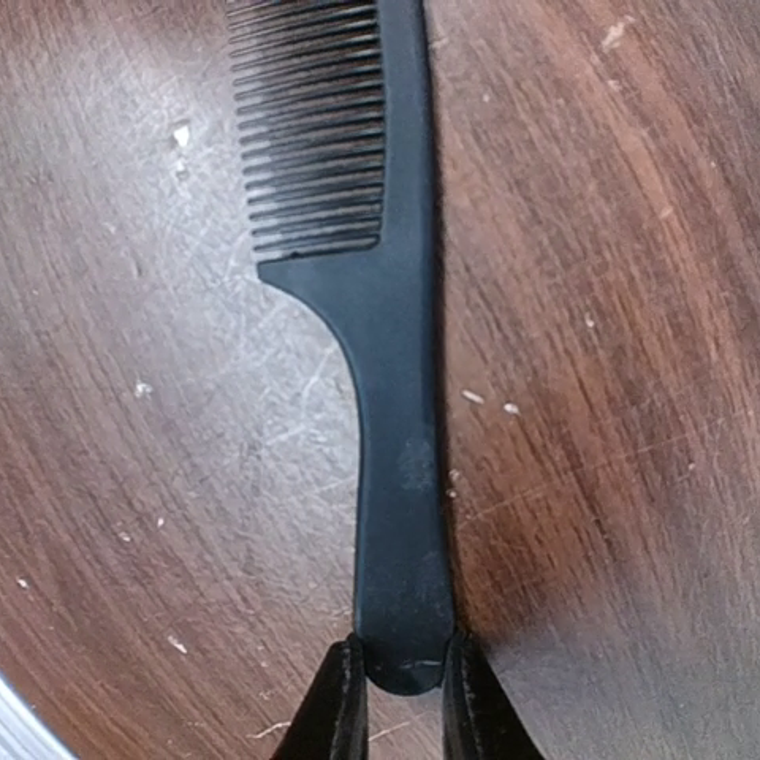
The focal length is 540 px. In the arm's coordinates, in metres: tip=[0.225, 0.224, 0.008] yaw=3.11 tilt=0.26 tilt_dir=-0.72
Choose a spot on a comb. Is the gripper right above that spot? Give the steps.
Comb: at (331, 75)
Going straight down, the gripper lands at: (405, 664)
Gap right in the image: about -0.008 m
Gap up in the image: about 0.101 m
Image right, in the arm's axes = (cos(yaw), sin(yaw)) = (cos(3.11), sin(3.11)) = (-1.000, 0.032)
Image up, in the arm's axes = (-sin(yaw), cos(yaw)) = (-0.032, -1.000)
Move = gap right * image right + gap up * image up = -0.008 * (-1.000, 0.032) + 0.101 * (-0.032, -1.000) = (0.005, -0.101) m
Target = tip + move = (0.225, 0.224) + (0.005, -0.101) = (0.230, 0.123) m
Distance to move = sqrt(0.005^2 + (-0.101)^2) = 0.101 m
Lined up (within 0.02 m)? 0.101 >= 0.02, so no
